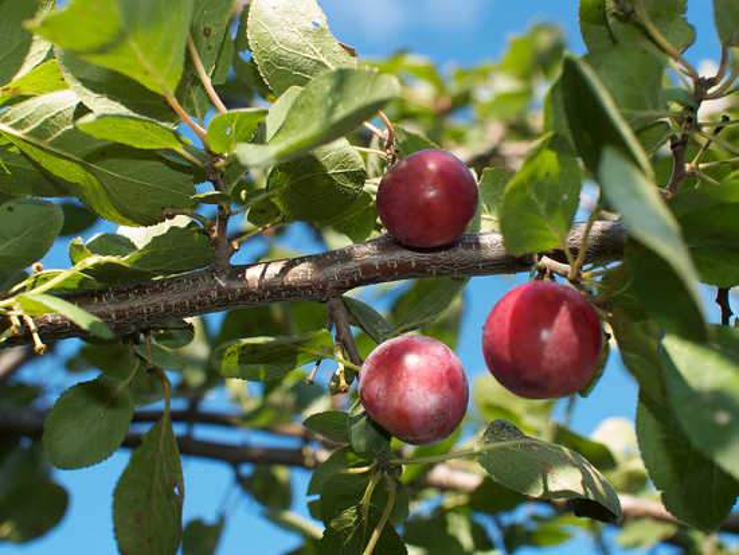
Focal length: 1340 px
> Depth estimate for the dark red plum near column 543, row 340, please.
~35.2 centimeters
> How far is pixel column 403, row 212 from the leaf near column 649, row 223?
~12.4 centimeters
> Estimate the distance between the camera and the leaf near column 649, row 223.
~27.3 centimeters
> Depth-wise, which is further back, pixel column 403, row 212 or pixel column 730, row 454?
pixel column 403, row 212
> What's the camera's distance to pixel column 4, row 97?
~40.1 centimeters
> Roughly how far is pixel column 102, row 178 from the dark red plum near column 543, row 340 in the actual scene?
~14.2 centimeters
